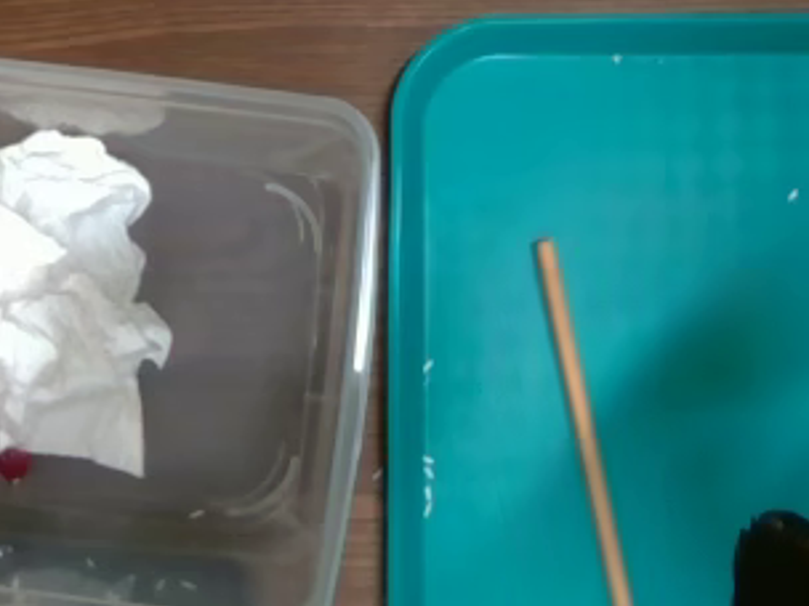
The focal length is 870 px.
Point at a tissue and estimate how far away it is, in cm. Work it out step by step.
Pixel: (19, 211)
Edge pixels: (13, 143), (37, 451)
Span in the image = √((37 - 13)² + (451 - 143)²) = 309 px
Actual span ≈ 12.7 cm
Distance from the camera = focal length × actual span / span in the image = 870 × 12.7 / 309 = 35.8 cm
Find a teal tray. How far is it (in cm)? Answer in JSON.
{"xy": [783, 158], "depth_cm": 38.6}
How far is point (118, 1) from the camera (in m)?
0.409
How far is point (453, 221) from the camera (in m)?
0.388
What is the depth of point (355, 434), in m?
0.290
